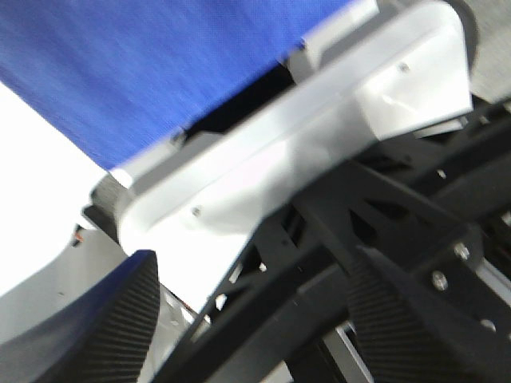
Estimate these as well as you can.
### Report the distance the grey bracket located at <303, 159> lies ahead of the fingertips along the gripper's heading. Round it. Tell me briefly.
About 0.35 m along the axis.

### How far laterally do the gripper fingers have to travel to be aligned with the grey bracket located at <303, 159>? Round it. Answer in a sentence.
It's 0.07 m to the right.

